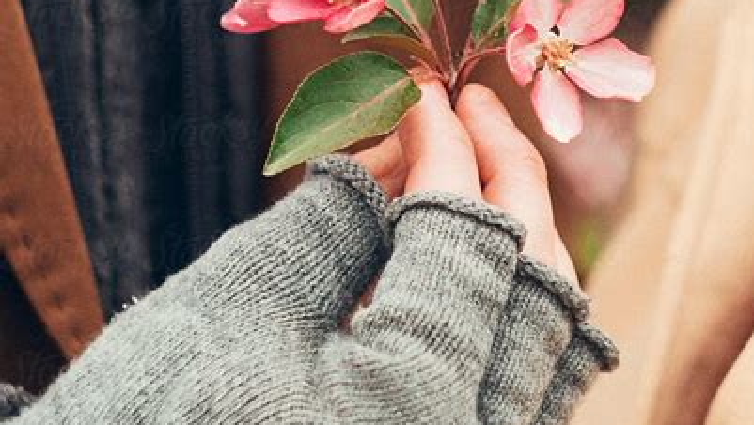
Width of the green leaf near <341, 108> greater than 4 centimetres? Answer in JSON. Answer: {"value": false}
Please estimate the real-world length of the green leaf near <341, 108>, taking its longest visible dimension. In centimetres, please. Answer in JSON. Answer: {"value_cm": 4.4}
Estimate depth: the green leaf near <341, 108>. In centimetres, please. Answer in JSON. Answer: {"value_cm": 52.5}
